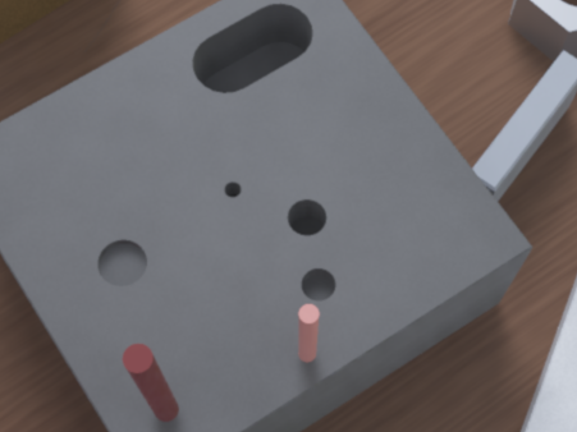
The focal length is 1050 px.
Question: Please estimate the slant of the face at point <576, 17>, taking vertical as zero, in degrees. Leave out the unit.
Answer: 90

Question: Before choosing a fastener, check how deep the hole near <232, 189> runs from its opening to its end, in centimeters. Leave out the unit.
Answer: 0.9

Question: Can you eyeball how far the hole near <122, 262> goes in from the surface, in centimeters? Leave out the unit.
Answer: 0.3

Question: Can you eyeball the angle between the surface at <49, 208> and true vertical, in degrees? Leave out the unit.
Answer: 90

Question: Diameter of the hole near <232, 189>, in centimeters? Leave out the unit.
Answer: 0.5

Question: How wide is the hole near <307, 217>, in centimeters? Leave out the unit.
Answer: 1.1

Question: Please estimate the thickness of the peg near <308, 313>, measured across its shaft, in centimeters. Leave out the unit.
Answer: 0.5

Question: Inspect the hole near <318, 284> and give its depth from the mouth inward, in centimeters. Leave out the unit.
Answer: 0.6

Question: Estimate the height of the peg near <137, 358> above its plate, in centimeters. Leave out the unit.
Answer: 5.3

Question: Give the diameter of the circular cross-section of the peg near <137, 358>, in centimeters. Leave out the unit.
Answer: 0.7

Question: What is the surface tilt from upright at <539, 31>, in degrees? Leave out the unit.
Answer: 0

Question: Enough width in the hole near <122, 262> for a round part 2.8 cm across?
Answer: no

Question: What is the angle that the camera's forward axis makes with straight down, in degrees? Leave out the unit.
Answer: 23

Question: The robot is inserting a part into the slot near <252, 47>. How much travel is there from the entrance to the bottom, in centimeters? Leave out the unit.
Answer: 2.1

